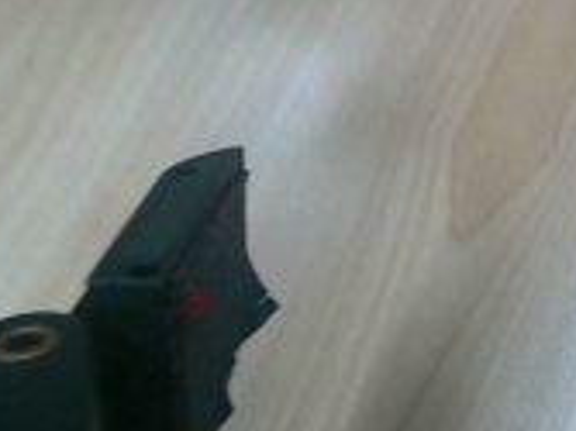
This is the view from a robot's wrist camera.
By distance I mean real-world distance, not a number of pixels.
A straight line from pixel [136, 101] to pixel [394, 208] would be 7.2 centimeters long.
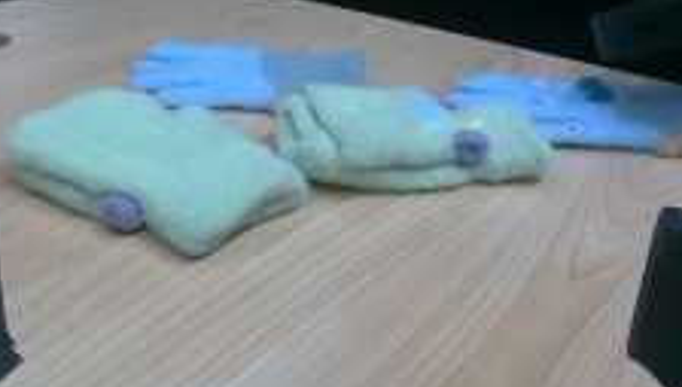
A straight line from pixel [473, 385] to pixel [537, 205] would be 11.2 centimeters long.
